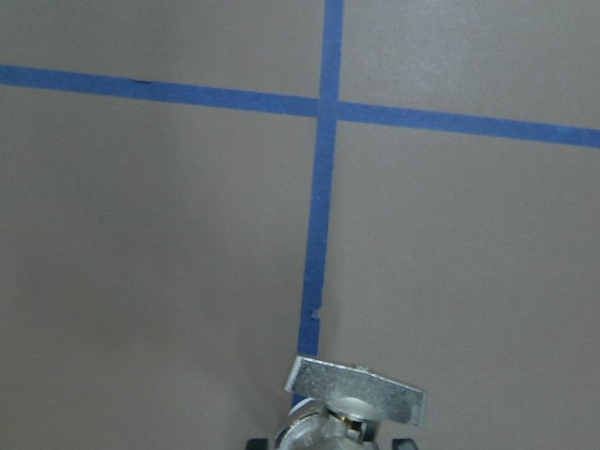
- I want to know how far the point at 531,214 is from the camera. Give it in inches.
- Roughly 8.8 in.
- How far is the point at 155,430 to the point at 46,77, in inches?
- It's about 7.1 in.
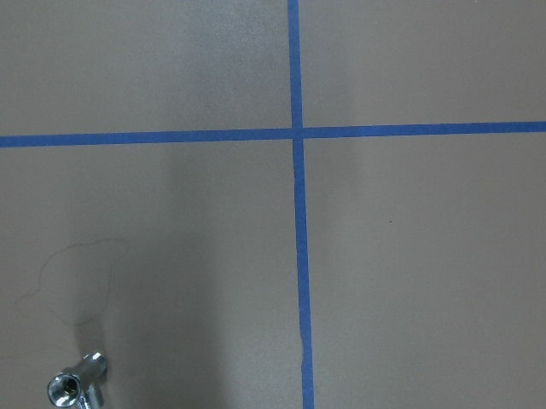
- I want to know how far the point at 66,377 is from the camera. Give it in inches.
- Roughly 11.2 in.
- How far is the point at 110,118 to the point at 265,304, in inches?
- It's about 8.5 in.
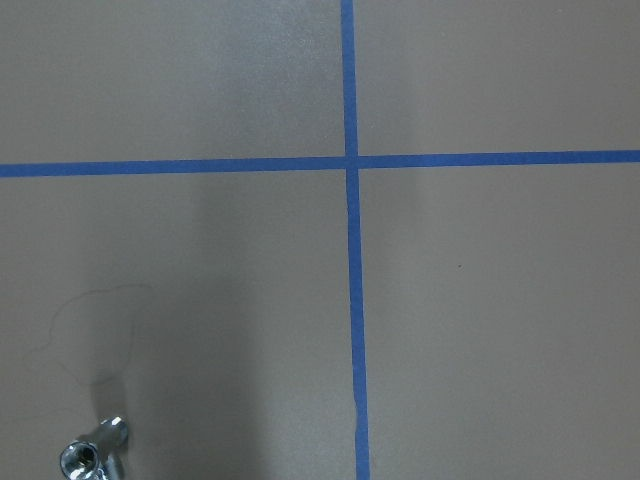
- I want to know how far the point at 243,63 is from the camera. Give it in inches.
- Roughly 14.2 in.
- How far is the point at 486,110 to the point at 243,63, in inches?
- It's about 7.7 in.
